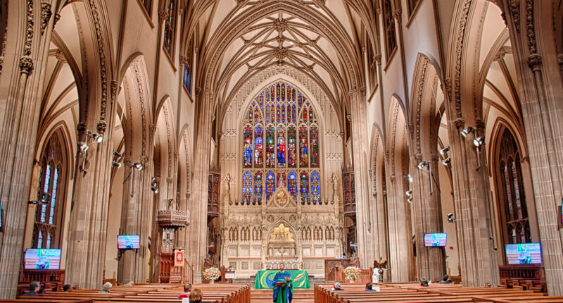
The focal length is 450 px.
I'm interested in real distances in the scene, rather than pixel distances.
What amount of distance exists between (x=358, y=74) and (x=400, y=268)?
11.2 m

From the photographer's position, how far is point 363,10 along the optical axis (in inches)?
822

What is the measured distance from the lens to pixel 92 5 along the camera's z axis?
444 inches

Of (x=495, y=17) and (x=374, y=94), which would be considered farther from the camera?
(x=374, y=94)

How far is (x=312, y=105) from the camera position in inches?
1358

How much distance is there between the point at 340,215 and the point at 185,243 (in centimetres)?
1234

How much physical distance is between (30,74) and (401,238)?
14.9m

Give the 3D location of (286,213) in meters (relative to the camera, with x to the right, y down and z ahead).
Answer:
(0.31, 4.22, 30.50)

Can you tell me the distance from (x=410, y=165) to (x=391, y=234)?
14.9 ft

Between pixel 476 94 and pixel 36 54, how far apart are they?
10.5m

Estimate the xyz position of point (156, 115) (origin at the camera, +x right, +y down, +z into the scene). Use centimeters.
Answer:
(-442, -126, 1573)

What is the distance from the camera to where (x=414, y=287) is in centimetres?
1066

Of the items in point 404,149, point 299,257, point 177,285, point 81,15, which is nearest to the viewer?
point 81,15

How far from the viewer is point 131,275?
1420 cm

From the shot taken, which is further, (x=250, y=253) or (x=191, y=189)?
(x=250, y=253)

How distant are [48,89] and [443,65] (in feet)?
47.4

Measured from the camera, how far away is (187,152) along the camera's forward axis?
22.6 metres

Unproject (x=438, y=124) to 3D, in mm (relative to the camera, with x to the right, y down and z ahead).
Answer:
(5561, -958, 15734)

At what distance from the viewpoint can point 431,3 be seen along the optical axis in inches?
515

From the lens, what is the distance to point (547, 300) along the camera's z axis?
536cm

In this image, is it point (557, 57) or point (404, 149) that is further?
point (404, 149)

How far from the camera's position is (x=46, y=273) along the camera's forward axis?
58.3ft

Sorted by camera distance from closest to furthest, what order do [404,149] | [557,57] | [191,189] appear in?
[557,57], [404,149], [191,189]
